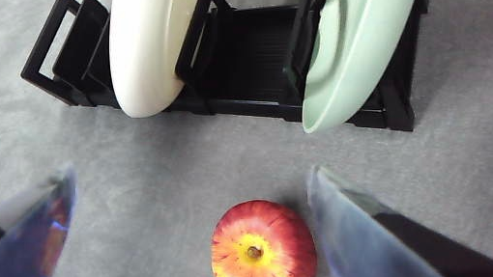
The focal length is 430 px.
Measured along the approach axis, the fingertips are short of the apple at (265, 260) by 10.9 centimetres.
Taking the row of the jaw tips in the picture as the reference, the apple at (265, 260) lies below it.
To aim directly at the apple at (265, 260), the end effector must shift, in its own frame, down.
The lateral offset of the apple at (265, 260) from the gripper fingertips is 4.6 centimetres right.
